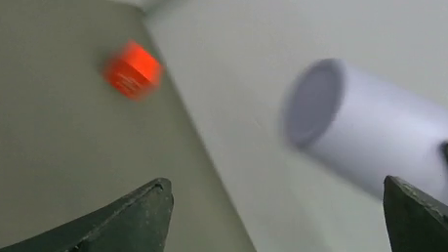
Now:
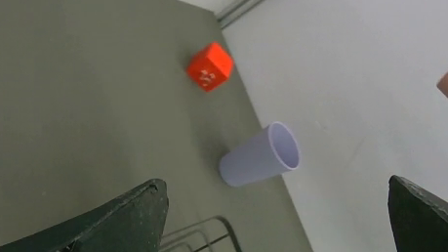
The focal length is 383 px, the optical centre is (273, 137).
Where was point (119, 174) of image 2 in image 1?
[27, 212]
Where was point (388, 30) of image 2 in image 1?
[322, 24]
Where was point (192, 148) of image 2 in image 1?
[117, 166]
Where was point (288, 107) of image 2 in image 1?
[223, 106]
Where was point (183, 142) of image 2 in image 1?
[106, 160]
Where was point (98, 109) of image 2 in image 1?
out of view
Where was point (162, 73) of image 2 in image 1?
[75, 84]
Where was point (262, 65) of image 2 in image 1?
[193, 61]
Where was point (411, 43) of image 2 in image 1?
[345, 38]
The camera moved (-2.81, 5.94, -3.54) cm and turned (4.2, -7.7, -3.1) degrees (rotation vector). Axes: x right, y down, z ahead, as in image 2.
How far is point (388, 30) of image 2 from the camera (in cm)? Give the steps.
Match in image 1: (322, 24)
Lens distortion: small
With the camera's turn undone = (322, 24) rotated by (-4.2, 7.7, 3.1) degrees = (380, 56)
Parallax in y = 56 - 30 = 26 px
Pixels from centre = 56 - 137 = -81 px
Depth = (focal length · move down - pixels from centre · move ahead) / parallax = (383 · 5.94 - (-81) · (-3.54)) / 26 = (2275.02 - 286.74) / 26 = 1988.28 / 26 = 76.5 cm
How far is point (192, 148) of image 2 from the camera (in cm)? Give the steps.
Match in image 1: (117, 166)
Lens distortion: small
With the camera's turn undone = (117, 166) rotated by (-4.2, 7.7, 3.1) degrees = (171, 186)
Parallax in y = 186 - 148 = 38 px
Pixels from centre = 186 - 137 = 49 px
Depth = (focal length · move down - pixels from centre · move ahead) / parallax = (383 · 5.94 - 49 · (-3.54)) / 38 = (2275.02 - (-173.46)) / 38 = 2448.48 / 38 = 64.4 cm
